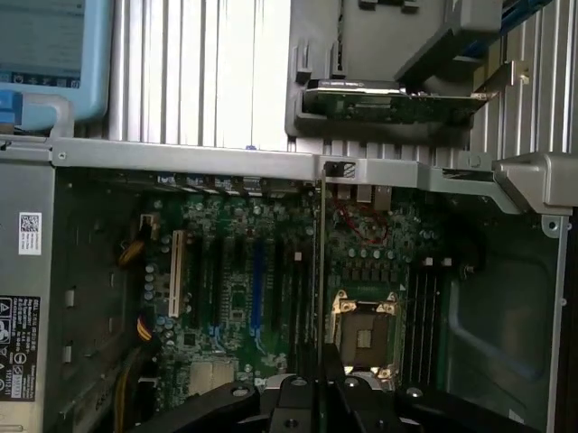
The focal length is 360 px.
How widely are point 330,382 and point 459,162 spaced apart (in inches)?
7.47

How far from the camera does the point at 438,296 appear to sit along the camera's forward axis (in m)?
0.382

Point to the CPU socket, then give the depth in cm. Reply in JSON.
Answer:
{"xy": [366, 334], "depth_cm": 37.8}

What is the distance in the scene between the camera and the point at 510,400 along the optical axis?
0.928 feet

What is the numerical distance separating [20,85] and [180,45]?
15.7 centimetres

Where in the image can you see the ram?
[321,271]

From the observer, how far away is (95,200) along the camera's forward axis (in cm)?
26.6

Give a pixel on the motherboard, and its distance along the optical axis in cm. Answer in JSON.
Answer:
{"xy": [245, 288], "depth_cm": 37.0}

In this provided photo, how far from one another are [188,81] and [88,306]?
247 mm

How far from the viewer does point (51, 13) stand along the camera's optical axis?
1.113ft

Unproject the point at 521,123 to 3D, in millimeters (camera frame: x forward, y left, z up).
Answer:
(407, -270, 113)

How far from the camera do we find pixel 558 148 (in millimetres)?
410

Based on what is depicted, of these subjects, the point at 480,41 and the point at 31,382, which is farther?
the point at 480,41

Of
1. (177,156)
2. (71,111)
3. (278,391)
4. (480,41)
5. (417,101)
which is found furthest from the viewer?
(417,101)

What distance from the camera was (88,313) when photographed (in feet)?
0.868

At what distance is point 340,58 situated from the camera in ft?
1.203

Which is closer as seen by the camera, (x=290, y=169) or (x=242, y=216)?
(x=290, y=169)

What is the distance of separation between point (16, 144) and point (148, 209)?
15.7cm

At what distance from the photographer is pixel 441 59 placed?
0.316m

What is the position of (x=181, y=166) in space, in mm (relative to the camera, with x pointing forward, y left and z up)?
(214, 65, 33)
